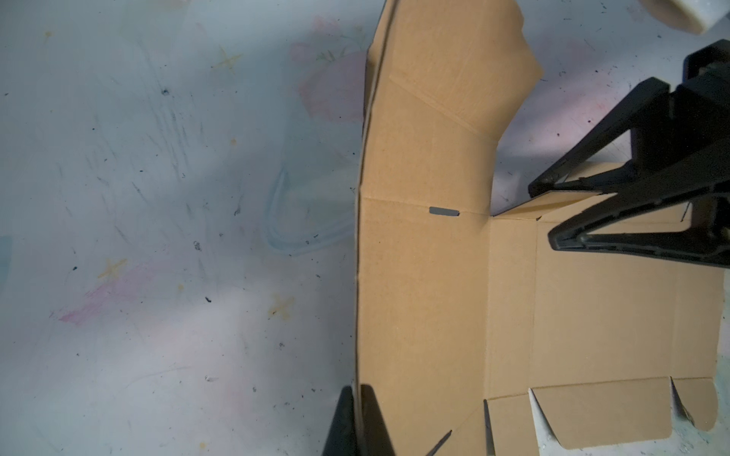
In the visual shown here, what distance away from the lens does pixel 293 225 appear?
23.0 centimetres

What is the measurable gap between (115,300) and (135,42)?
0.713 feet

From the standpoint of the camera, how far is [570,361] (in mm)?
239

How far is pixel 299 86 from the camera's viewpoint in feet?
0.811

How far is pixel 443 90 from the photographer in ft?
0.454

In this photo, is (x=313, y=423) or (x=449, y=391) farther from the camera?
(x=313, y=423)

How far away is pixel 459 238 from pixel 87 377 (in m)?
0.302

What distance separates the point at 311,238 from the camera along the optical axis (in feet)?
0.756

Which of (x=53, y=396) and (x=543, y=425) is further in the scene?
(x=543, y=425)

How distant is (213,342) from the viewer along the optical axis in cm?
21.2

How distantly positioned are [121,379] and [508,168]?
1.270ft

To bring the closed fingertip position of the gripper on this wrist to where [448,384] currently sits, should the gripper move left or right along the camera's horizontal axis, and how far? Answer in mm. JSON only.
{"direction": "right", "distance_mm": 69}

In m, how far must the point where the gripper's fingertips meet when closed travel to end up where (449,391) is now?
0.125

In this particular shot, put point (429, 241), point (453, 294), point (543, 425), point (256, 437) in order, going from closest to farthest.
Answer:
1. point (429, 241)
2. point (453, 294)
3. point (256, 437)
4. point (543, 425)

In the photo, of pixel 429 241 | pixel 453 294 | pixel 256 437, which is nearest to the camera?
pixel 429 241

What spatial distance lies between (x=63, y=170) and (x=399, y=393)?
1.017ft

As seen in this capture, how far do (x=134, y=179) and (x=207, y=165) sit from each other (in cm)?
6.0

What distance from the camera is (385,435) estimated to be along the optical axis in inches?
2.74

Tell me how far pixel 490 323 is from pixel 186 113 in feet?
1.072

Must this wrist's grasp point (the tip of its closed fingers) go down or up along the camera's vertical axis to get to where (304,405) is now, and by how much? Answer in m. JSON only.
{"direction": "down", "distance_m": 0.070}

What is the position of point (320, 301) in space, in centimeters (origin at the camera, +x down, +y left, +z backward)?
(4.4, 3.0, -22.5)

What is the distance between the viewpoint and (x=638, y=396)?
0.795ft

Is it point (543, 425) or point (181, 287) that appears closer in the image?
point (181, 287)

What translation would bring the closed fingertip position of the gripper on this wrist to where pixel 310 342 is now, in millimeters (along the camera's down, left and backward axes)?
(24, 38, -125)

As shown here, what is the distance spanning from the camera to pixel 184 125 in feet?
0.756

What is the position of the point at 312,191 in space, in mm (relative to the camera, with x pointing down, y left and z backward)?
(-49, 40, -236)

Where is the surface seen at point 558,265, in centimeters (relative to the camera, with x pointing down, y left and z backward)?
(1.4, -19.4, -24.3)
